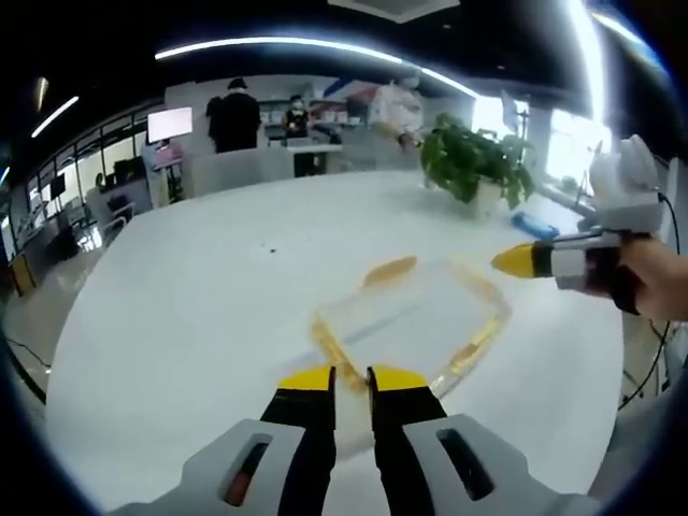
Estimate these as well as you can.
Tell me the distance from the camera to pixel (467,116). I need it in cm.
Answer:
397.9 centimeters.
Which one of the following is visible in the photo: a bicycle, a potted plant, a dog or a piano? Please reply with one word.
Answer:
Plant
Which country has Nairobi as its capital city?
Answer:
Nairobi is the capital city of Kenya.
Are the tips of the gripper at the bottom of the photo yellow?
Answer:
Yes, the tips of that gripper are yellow.
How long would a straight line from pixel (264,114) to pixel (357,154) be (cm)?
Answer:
282.2 centimeters.
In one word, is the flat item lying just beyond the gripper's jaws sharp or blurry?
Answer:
Blurry
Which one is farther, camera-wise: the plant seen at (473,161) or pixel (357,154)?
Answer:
Pixel (357,154).
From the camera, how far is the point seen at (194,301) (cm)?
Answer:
26.7 centimeters.
